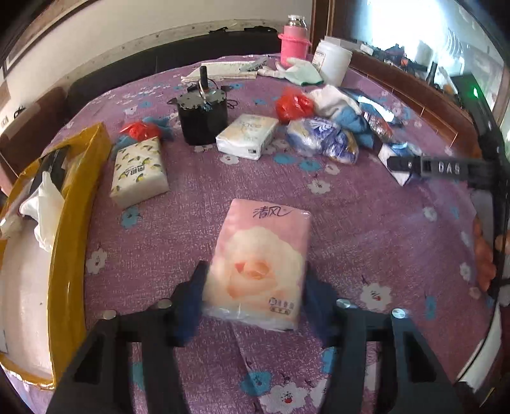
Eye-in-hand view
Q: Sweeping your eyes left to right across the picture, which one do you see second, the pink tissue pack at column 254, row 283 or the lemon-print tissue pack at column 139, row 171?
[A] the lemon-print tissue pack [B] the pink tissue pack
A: [B]
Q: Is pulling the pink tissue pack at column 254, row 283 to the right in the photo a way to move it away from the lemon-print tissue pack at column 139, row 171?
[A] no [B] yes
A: [B]
